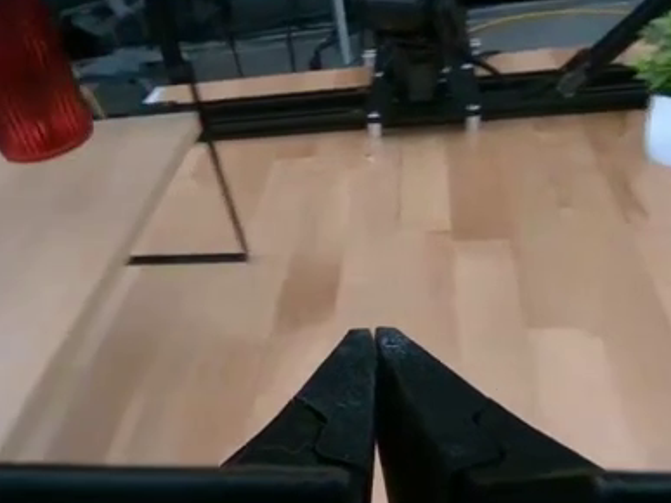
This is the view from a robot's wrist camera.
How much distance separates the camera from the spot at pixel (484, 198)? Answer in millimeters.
It's about 526 millimeters away.
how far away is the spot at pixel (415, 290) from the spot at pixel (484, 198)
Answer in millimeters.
Close to 133 millimeters.
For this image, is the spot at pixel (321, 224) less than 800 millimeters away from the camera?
yep
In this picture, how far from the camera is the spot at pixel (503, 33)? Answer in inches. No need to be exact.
It's roughly 32 inches from the lens.
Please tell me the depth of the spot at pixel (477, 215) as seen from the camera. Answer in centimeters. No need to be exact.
Somewhere near 51 centimeters.
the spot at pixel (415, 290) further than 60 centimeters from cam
nope
